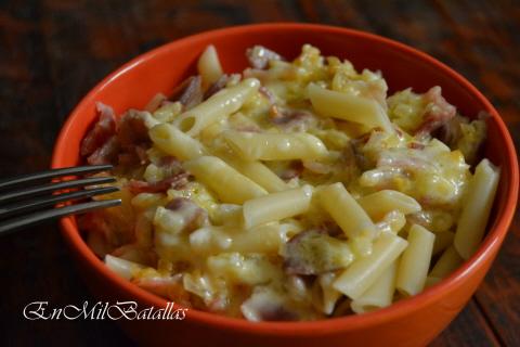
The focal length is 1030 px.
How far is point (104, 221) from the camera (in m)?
0.36
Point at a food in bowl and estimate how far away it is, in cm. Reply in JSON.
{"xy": [290, 189], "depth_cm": 34.4}
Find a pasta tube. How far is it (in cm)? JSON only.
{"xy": [275, 145], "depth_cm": 35.7}
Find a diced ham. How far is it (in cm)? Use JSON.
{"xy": [158, 184], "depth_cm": 34.9}
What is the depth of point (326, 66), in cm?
40.9
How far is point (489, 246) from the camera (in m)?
0.32
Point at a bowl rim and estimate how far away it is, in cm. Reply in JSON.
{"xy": [321, 324], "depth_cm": 29.8}
